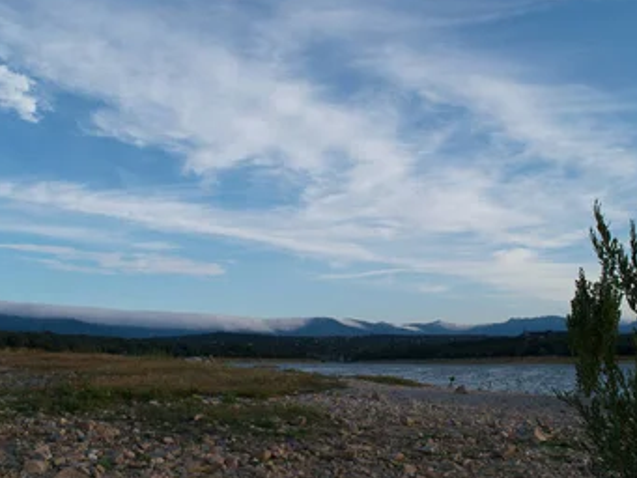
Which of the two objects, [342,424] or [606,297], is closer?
[606,297]

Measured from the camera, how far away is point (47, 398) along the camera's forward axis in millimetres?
16900

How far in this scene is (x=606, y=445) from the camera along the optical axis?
6561mm

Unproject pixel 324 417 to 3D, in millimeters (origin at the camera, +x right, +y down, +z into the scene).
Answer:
(129, 3856, 16502)

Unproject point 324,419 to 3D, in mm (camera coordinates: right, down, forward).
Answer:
(128, 3848, 16298)

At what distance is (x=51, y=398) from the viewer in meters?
16.9

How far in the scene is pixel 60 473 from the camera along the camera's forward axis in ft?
32.9

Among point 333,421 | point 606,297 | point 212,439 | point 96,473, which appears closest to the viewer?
point 606,297

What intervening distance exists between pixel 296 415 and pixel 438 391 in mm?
16590

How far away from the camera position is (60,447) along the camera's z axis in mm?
11820

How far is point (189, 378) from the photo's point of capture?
25600mm

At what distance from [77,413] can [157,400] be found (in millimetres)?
2678

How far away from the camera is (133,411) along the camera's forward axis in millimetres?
15858

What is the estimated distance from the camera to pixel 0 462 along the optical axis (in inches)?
416

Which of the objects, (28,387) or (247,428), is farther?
(28,387)

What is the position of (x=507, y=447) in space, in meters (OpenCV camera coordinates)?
(3.51, 3.86, 14.08)

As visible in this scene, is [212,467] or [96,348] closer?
[212,467]

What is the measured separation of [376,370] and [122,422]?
51121 millimetres

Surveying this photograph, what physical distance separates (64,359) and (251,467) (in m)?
38.8

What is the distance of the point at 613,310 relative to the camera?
685 centimetres

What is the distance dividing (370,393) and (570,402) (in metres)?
20.0

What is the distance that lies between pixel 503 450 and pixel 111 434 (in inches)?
273

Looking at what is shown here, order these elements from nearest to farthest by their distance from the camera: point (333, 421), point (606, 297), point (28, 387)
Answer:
point (606, 297), point (333, 421), point (28, 387)
